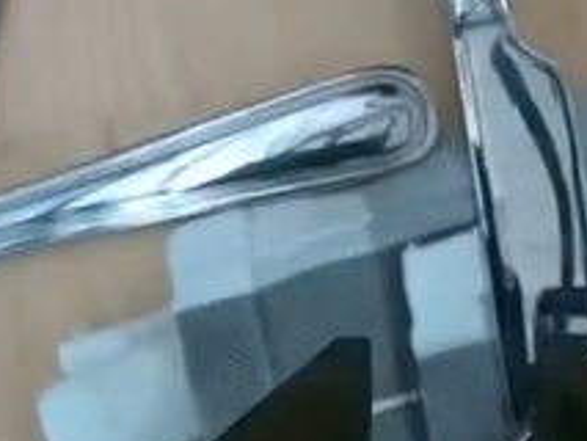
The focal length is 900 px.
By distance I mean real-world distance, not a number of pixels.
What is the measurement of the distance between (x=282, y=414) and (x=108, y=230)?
0.315 ft

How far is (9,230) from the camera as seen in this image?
172 millimetres

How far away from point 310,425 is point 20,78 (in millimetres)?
117

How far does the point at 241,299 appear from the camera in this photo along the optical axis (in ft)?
0.530

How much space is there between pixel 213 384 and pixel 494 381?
50 mm

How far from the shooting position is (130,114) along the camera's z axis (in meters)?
0.172

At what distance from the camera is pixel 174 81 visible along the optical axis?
172mm

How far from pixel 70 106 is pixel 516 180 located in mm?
85

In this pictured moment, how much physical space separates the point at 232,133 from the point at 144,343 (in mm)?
42

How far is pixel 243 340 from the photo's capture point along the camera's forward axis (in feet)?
0.526

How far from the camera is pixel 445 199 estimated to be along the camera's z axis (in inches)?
6.33

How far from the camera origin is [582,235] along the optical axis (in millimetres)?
156

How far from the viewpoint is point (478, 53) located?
0.164 meters

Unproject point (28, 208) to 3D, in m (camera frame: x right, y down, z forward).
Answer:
(-0.050, -0.002, 0.172)

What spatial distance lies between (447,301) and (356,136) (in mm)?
35

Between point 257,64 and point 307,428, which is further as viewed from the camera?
point 257,64

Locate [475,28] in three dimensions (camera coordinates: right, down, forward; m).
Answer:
(0.034, -0.036, 0.165)

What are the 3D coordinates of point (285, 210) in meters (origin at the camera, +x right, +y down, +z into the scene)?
(-0.001, -0.002, 0.164)

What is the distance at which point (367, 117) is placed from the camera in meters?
0.166

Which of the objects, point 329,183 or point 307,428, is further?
point 329,183
